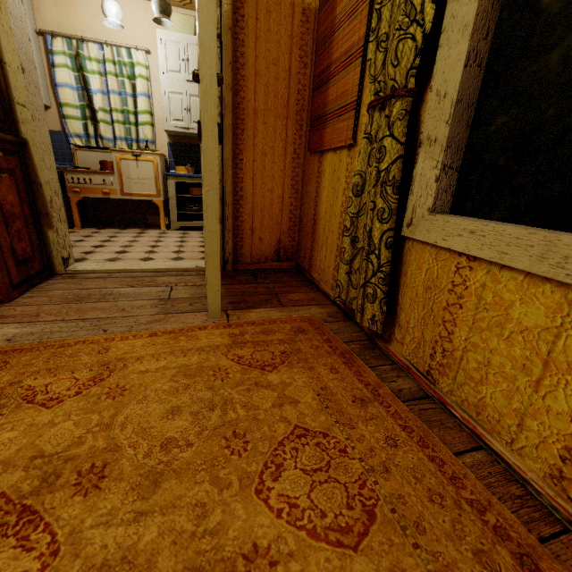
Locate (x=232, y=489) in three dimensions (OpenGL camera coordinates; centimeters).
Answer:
(-14, -54, -76)

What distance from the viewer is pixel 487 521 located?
724 millimetres

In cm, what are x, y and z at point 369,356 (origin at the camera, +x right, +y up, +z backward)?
(42, -35, -143)

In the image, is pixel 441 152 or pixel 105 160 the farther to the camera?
pixel 105 160

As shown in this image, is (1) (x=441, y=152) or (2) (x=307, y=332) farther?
(2) (x=307, y=332)

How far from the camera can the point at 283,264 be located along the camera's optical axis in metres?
2.78

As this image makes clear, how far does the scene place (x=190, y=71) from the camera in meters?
3.76

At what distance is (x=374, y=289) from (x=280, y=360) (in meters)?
0.55

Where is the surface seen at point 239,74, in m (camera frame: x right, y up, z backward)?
(-0.35, 1.59, -2.15)

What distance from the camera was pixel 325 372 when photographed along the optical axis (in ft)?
4.12

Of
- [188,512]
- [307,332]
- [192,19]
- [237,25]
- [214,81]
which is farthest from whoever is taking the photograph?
[192,19]

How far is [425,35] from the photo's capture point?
3.36 ft

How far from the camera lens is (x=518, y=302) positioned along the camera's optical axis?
2.74 feet

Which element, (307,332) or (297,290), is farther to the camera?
(297,290)

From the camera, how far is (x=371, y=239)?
1326 millimetres

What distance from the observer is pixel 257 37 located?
2102 mm

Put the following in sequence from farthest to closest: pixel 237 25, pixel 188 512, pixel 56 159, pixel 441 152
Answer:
1. pixel 56 159
2. pixel 237 25
3. pixel 441 152
4. pixel 188 512

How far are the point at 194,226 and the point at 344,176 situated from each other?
349cm

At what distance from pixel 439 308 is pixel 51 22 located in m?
5.53

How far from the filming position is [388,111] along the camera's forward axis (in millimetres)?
1201

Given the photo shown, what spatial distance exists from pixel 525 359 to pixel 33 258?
2.75m

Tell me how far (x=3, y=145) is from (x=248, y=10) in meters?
1.84

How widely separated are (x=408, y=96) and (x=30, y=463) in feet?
5.77
